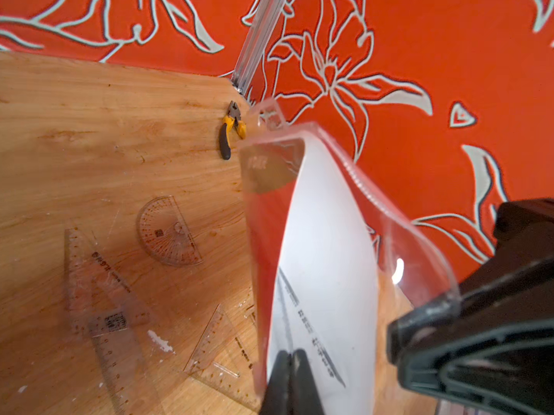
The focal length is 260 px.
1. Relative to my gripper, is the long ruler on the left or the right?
left
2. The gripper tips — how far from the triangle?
around 10 inches
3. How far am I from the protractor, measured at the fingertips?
around 10 inches
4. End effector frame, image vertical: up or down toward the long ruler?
down
